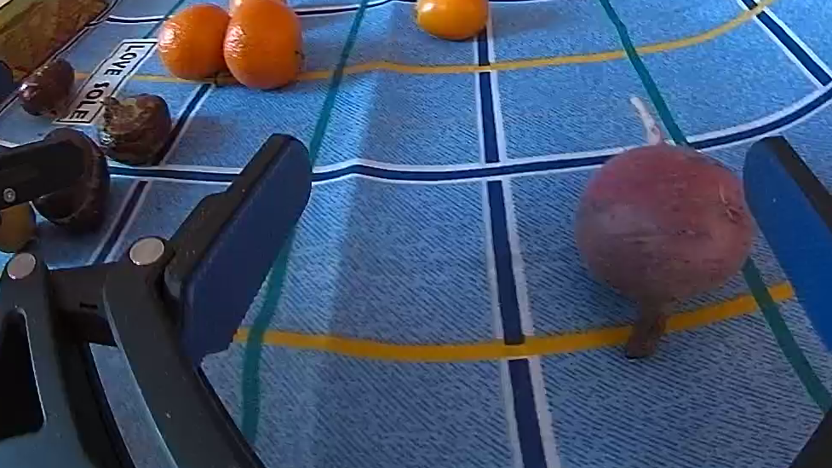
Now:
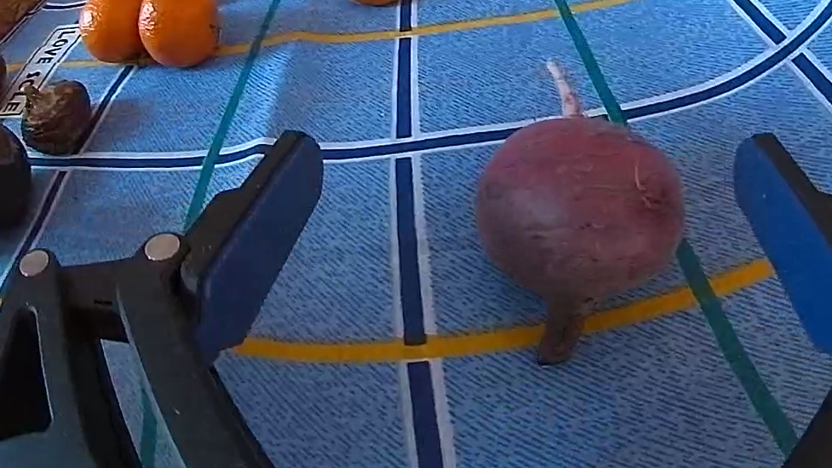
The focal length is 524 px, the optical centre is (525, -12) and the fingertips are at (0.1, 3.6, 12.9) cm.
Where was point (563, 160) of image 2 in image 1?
[662, 179]
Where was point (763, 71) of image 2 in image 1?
[812, 109]
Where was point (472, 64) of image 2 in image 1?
[550, 98]
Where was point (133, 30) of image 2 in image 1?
[217, 51]
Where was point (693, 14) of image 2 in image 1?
[749, 58]
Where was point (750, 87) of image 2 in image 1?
[801, 124]
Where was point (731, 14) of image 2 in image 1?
[782, 59]
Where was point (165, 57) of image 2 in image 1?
[250, 79]
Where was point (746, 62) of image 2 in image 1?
[797, 102]
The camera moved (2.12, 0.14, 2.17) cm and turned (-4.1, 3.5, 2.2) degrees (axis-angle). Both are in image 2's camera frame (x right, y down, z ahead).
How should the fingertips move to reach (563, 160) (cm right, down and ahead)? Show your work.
Match in image 1: (662, 179)
Lens distortion: too large to triangulate
Depth by eye: about 11.4 cm
Right of the camera: about 0.9 cm
Down from the camera: about 3.9 cm
Offset = (right, down, depth) - fingertips = (0.9, 3.9, 11.4) - (0.1, 3.6, 12.9) = (0.8, 0.3, -1.5) cm
Is that point where the fingertips would close? yes
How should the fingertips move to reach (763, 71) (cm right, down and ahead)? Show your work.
Match in image 1: (812, 109)
Lens distortion: too large to triangulate
Depth by eye: about 19.1 cm
Right of the camera: about 9.4 cm
Down from the camera: about 3.3 cm
Offset = (right, down, depth) - fingertips = (9.4, 3.3, 19.1) - (0.1, 3.6, 12.9) = (9.3, -0.3, 6.2) cm
Is that point where the fingertips would close? no
